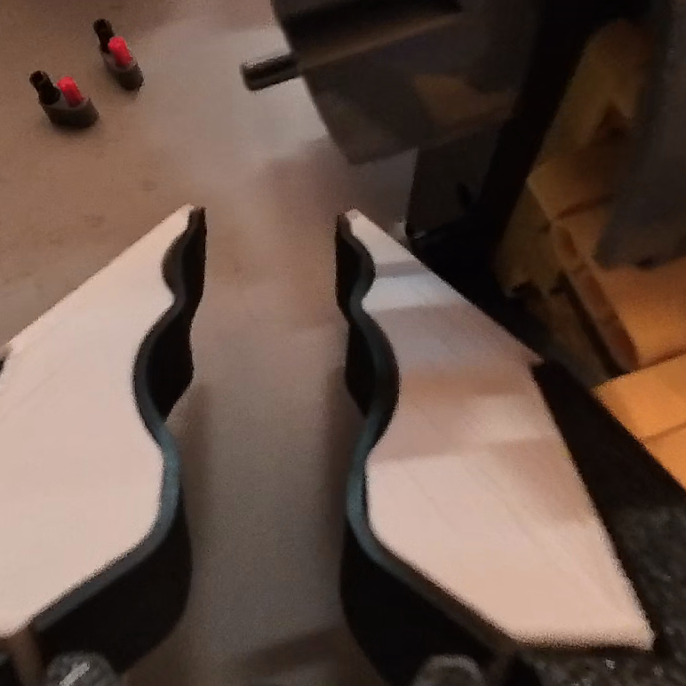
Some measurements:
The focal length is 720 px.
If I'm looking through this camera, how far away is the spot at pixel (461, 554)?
approximately 73 millimeters
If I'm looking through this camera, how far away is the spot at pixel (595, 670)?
approximately 66 millimeters
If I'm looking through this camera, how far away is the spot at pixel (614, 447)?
approximately 86 millimeters
